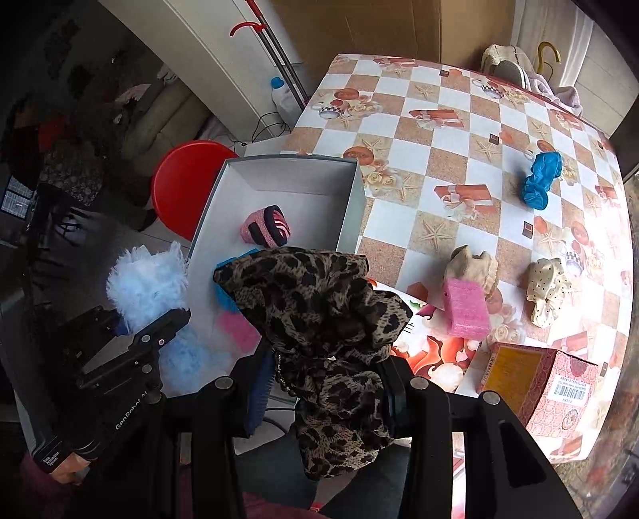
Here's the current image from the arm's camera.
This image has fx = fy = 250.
Estimate depth: the beige scrunchie at pixel <475, 264>. I need it in mm. Roughly is fine. Use a full sentence.
The distance between the lens and the beige scrunchie at pixel <475, 264> is 249 mm.

Less than 36 mm between the lens and the leopard-print cloth bow at pixel <315, 304>? Return a boolean.
False

Say the depth of the pink foam block at pixel <467, 311>. I need it in mm. Roughly is fine. Use a full sentence.
In camera coordinates, the pink foam block at pixel <467, 311> has a depth of 217 mm.

closest to cam between the checked tablecloth at pixel <439, 104> and the red stool at pixel <187, 180>? Use a full sentence.
Looking at the checked tablecloth at pixel <439, 104> and the red stool at pixel <187, 180>, what sits nearer the lens is the checked tablecloth.

